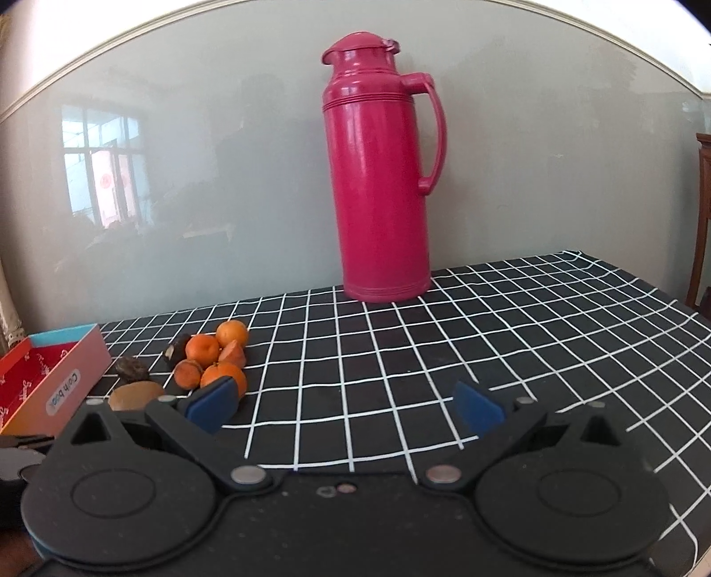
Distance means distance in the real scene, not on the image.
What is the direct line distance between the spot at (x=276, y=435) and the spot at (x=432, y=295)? 29.7 cm
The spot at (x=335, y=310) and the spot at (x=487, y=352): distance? 21.3 cm
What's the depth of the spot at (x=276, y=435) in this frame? 24.0 cm
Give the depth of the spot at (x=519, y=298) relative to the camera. 41.2 cm
